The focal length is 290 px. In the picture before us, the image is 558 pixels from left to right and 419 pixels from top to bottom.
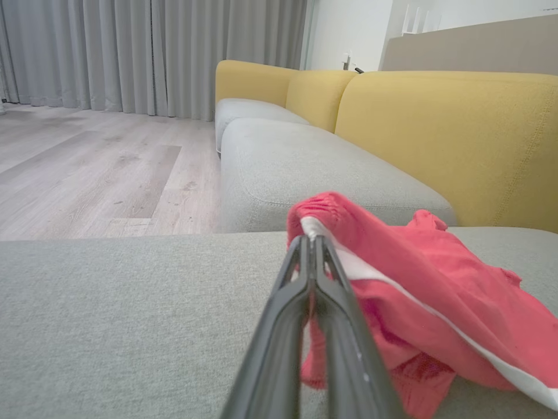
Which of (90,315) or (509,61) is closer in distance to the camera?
(90,315)

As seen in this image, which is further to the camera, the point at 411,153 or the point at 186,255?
the point at 411,153

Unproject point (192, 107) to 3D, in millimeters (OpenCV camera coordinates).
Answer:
(-973, -1154, 3397)

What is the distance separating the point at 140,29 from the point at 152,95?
62.0 centimetres

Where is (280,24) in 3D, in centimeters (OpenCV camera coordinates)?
(2.1, -205.9, 323.7)

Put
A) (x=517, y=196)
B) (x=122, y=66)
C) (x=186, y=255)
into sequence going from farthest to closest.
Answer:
(x=122, y=66) > (x=517, y=196) > (x=186, y=255)

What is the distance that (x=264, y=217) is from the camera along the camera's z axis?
579 millimetres

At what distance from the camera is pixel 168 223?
3.707ft

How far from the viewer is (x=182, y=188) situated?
147.7 cm

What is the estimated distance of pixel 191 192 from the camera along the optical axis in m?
1.433

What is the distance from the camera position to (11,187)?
4.204ft

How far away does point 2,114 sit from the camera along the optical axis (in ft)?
8.274

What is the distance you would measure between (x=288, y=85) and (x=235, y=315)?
2707mm

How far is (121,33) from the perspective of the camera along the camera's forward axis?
3.008m

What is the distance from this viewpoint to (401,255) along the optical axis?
0.129 m

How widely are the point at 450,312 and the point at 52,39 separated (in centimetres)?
397.7

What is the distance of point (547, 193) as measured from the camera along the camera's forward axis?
2.017 feet

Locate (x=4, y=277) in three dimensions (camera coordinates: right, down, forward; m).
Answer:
(-0.233, 0.058, 0.254)

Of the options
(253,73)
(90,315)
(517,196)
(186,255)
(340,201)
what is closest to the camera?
(340,201)

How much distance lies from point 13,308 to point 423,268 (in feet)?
0.932

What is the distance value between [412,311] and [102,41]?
149.82 inches

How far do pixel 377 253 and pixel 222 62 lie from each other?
3.048 meters

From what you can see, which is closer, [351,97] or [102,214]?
[102,214]
